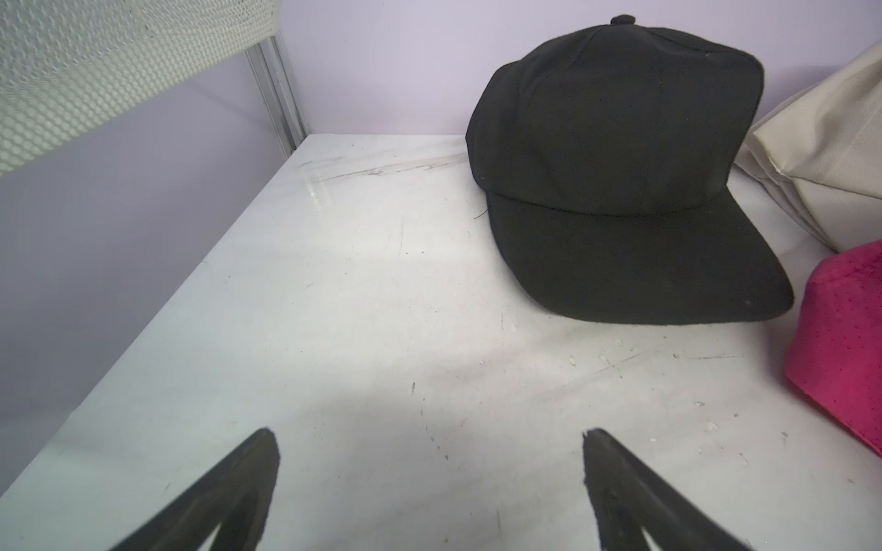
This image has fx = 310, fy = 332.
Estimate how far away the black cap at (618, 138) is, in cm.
20.4
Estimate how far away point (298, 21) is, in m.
0.364
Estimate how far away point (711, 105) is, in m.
0.187
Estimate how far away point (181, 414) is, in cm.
18.3
